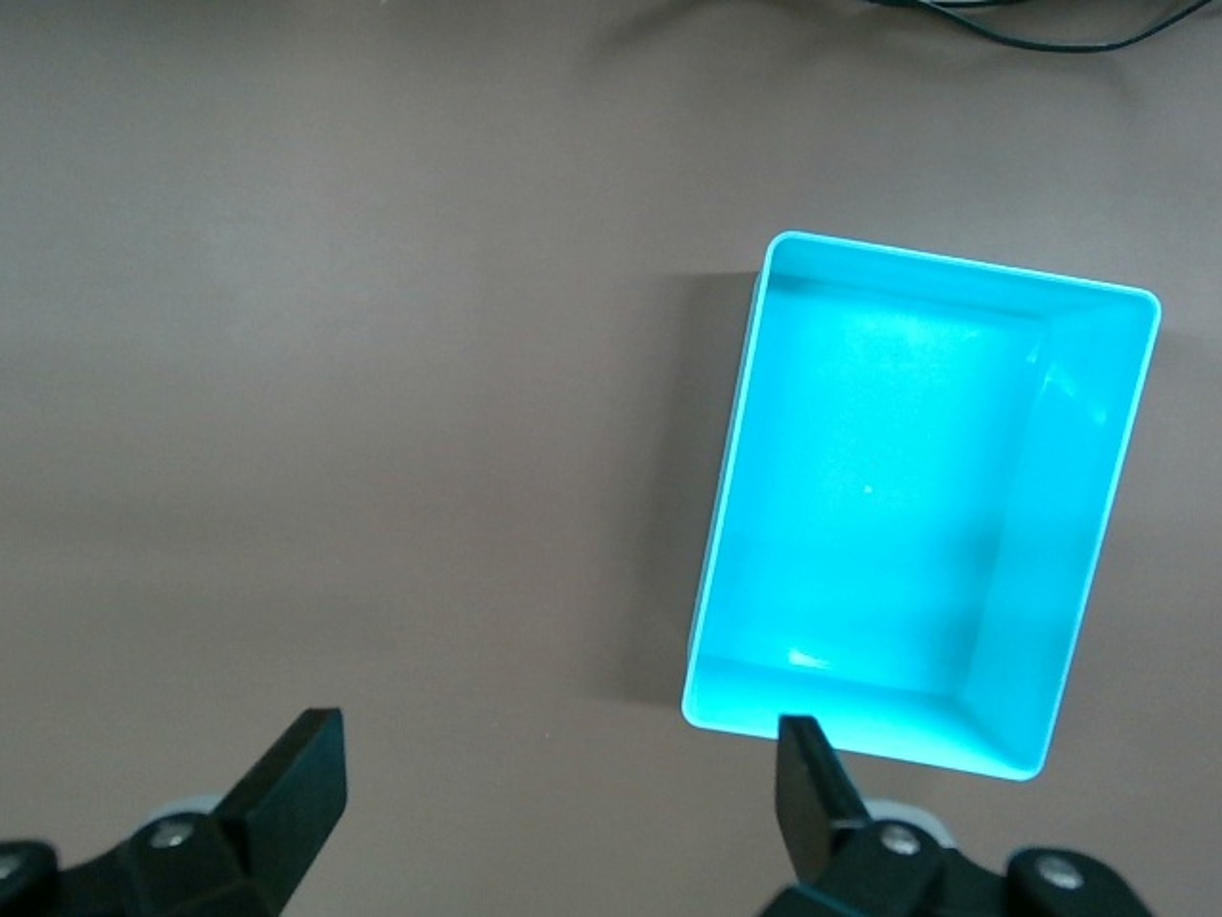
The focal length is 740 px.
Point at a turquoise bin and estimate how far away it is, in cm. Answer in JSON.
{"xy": [936, 409], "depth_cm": 55.2}
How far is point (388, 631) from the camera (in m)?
0.591
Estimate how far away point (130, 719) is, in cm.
60.8
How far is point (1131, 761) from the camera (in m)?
0.582
